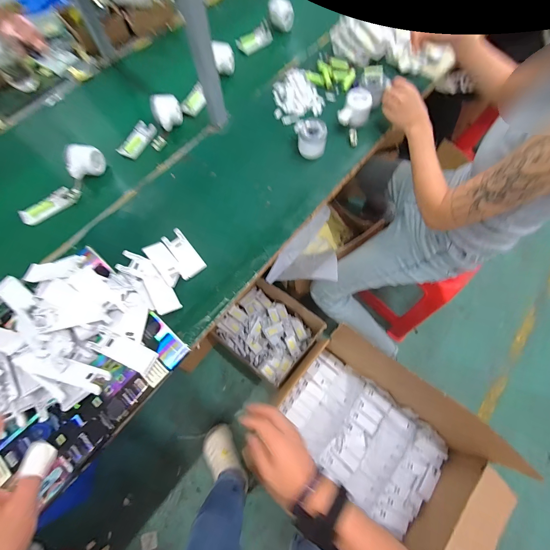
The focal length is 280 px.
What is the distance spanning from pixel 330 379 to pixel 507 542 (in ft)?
2.528

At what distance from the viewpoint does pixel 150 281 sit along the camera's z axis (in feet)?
1.676

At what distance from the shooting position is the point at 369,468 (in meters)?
0.924

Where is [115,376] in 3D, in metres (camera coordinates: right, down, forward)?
(-0.269, 0.172, 0.472)

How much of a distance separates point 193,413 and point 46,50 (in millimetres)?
1252

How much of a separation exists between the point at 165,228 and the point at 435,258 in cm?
66.1

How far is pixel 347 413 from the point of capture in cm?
99.0

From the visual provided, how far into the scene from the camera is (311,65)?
74.6 cm

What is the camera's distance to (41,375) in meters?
0.431

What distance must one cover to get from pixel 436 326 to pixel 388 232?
60.0cm

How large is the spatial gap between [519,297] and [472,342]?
290 mm

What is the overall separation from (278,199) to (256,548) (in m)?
1.167

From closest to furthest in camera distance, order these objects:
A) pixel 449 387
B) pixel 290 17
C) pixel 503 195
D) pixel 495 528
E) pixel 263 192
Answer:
1. pixel 503 195
2. pixel 263 192
3. pixel 495 528
4. pixel 290 17
5. pixel 449 387

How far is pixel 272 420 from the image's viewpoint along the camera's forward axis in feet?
1.370

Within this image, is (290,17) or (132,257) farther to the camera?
(290,17)

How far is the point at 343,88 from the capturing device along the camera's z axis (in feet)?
2.318

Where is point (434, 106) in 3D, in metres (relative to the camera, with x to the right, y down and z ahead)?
(0.682, -0.721, 1.193)

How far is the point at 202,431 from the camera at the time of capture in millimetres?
1083

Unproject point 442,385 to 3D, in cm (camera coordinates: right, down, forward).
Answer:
(67.6, 44.4, 112.7)

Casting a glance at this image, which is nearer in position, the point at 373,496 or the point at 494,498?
the point at 494,498

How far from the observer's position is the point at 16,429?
17.62 inches

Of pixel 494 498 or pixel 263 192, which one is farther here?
pixel 494 498

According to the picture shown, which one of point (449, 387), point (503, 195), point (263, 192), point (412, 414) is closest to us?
point (503, 195)
